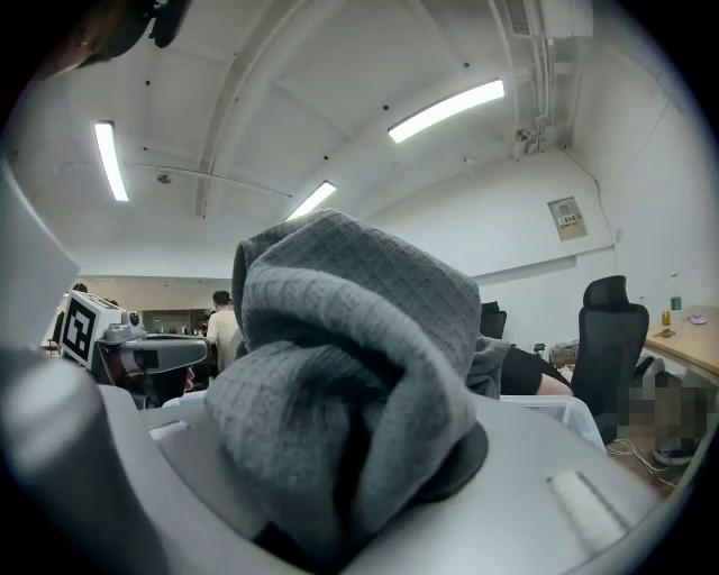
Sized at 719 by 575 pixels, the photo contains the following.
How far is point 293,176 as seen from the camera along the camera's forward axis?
7.554ft

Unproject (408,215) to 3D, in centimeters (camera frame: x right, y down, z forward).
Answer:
(86.7, -136.8, 281.8)

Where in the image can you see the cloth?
[348, 371]

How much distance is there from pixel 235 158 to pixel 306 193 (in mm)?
1292

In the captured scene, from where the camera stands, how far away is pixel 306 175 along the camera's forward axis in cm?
232.0

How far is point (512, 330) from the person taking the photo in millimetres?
1836

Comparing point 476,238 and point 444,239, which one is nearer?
point 476,238

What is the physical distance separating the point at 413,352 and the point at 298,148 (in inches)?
109.22

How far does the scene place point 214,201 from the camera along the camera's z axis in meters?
2.234

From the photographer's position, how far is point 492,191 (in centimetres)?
187.2

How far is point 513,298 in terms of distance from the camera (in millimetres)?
1835

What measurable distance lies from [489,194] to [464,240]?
0.793m

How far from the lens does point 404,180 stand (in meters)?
2.421

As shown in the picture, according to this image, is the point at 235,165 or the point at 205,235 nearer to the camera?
the point at 235,165

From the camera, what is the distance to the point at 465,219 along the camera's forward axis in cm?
218.9

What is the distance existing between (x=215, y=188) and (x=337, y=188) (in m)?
2.048

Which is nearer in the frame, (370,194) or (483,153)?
(483,153)

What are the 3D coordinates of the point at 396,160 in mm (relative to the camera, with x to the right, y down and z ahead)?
(540, -1963, 2133)
